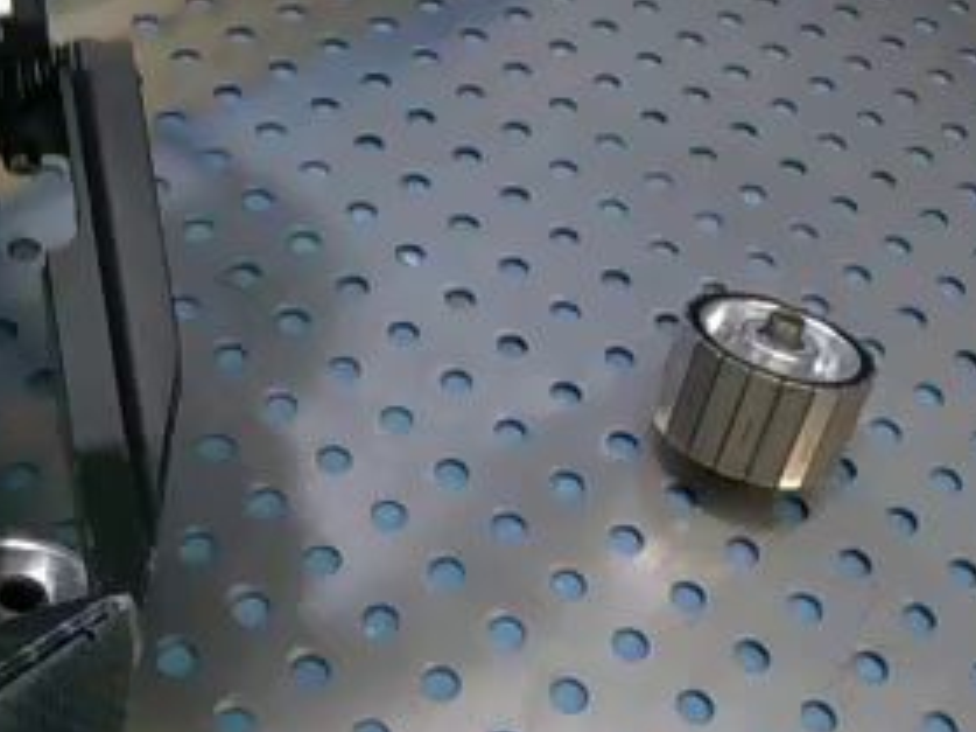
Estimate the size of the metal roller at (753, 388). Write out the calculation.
Real size ≈ 3.4 cm
Endpoints: (670, 358), (853, 426)
Apparent size = √((853 − 670)² + (426 − 358)²) = 195 px
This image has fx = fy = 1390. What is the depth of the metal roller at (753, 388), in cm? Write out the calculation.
Distance = focal length × real size ÷ apparent size = 1390 × 3.4 ÷ 195 = 24.2 cm
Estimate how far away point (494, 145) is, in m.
0.302
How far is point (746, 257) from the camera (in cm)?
29.5
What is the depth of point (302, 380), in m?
0.257
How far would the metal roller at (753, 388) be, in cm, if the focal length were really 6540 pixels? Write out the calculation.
Distance = focal length × real size ÷ apparent size = 6540 × 3.4 ÷ 195 = 114.0 cm
